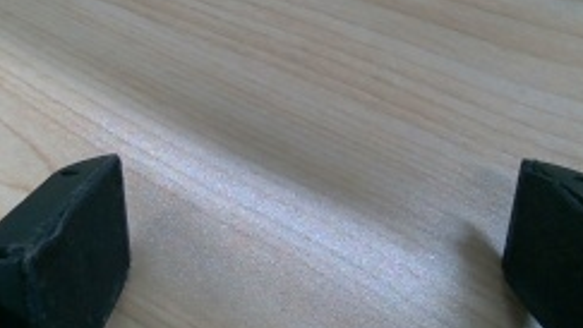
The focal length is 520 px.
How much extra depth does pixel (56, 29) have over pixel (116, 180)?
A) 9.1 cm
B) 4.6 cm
B) 4.6 cm
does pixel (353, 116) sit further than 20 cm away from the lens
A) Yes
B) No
B) No
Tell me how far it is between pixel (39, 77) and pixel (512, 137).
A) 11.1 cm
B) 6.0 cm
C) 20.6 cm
A) 11.1 cm
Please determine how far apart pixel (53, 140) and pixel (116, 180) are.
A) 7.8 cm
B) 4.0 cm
B) 4.0 cm
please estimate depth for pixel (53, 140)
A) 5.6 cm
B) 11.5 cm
B) 11.5 cm
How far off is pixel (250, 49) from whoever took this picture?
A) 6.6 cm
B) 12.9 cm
B) 12.9 cm
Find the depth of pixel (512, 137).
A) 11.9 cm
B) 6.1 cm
A) 11.9 cm
